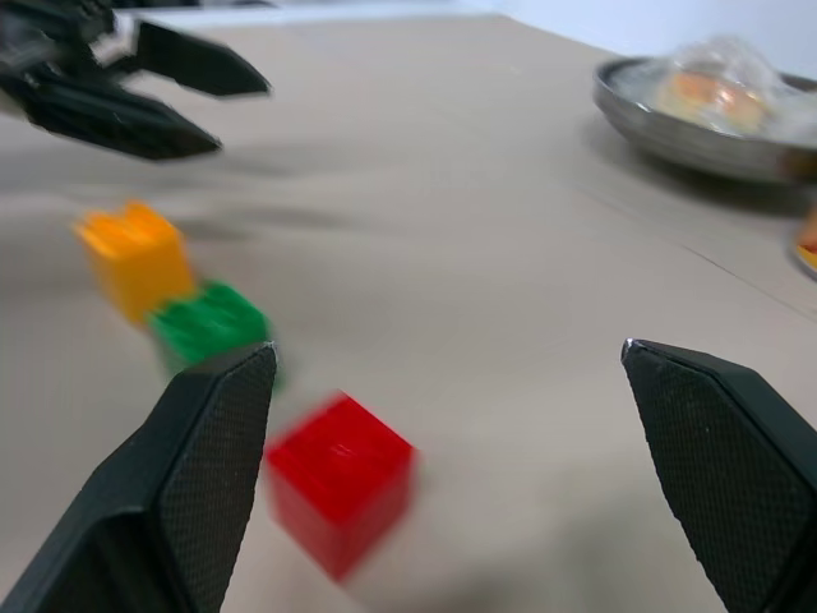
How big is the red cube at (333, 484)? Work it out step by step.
True span ≈ 4.2 cm
Edges: (288, 530), (389, 429)
Span in pixels = √((389 - 288)² + (530 - 429)²) = 143 px
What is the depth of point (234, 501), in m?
0.076
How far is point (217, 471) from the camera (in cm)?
7.0
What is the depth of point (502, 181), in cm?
33.6
